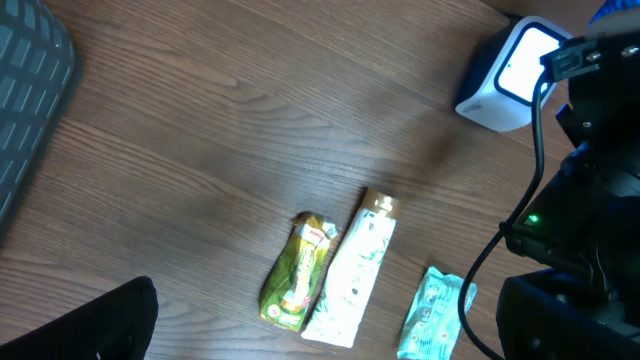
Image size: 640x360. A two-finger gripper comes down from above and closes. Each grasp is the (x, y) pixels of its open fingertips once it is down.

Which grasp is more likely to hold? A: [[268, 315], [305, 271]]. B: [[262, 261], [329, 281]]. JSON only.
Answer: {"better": "B", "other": "finger_hits_object"}

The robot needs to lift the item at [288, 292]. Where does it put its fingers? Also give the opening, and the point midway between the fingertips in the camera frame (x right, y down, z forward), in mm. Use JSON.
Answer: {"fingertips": [[272, 258], [324, 277]], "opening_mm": 71, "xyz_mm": [-29, 109, 407]}

